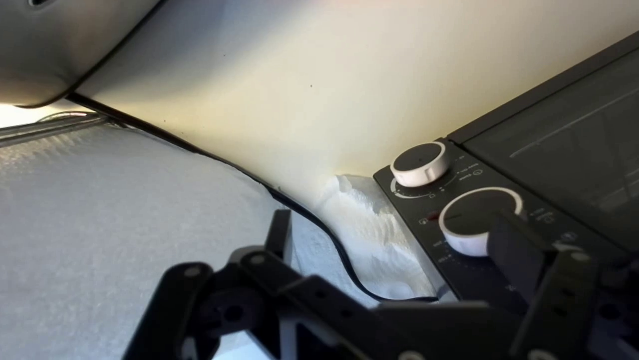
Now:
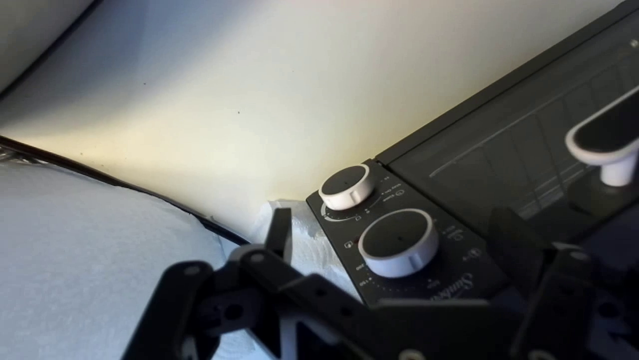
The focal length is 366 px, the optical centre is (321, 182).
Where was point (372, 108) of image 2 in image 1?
[446, 85]
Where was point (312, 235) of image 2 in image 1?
[377, 211]
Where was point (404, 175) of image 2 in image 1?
[481, 155]
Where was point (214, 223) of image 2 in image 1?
[281, 194]
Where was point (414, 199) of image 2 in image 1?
[496, 179]
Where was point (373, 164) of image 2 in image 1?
[447, 143]
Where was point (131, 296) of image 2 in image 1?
[212, 254]
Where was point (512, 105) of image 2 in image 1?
[607, 85]
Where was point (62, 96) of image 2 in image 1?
[150, 65]
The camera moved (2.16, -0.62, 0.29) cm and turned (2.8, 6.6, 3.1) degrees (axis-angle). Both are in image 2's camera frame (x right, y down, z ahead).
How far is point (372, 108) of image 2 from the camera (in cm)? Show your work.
Same point in image 1: (446, 85)
Lens distortion: small
Corrected for the turn = (446, 85) rotated by (-2.8, -6.6, -3.1) degrees = (395, 101)
Shift in x = 395 - 372 = 23 px
Pixels from centre = 395 - 321 = 74 px
Depth = (focal length * move right - pixels from centre * move ahead) / shift = (366 * 2.16 - 74 * 0.29) / 23 = (790.56 - 21.46) / 23 = 769.1 / 23 = 33.4 cm
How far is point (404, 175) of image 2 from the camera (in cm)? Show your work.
Same point in image 1: (481, 155)
Lens distortion: small
Corrected for the turn = (481, 155) rotated by (-2.8, -6.6, -3.1) degrees = (432, 167)
Shift in x = 432 - 404 = 28 px
Pixels from centre = 432 - 321 = 111 px
Depth = (focal length * move right - pixels from centre * move ahead) / shift = (366 * 2.16 - 111 * 0.29) / 28 = (790.56 - 32.19) / 28 = 758.37 / 28 = 27.1 cm
